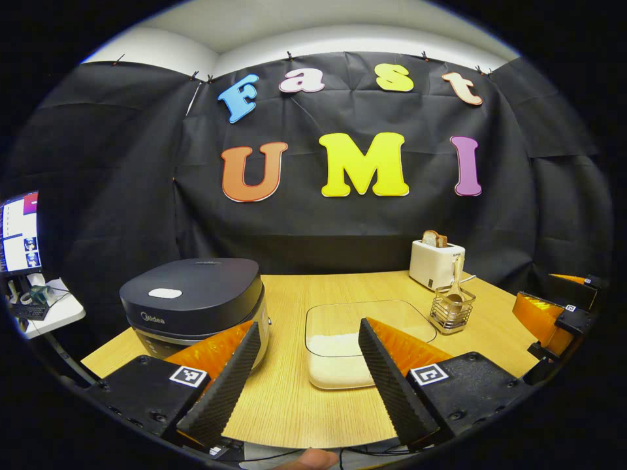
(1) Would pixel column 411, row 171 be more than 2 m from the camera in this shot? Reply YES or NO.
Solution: NO.
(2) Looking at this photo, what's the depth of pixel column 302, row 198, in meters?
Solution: 0.781 m.
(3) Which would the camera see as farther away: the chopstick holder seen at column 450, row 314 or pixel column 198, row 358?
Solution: The chopstick holder seen at column 450, row 314.
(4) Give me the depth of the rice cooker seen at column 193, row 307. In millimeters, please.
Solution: 176 mm.
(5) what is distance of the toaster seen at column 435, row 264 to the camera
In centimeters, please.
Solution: 53.9 cm.
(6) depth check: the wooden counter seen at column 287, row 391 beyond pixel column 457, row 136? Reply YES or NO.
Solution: NO.
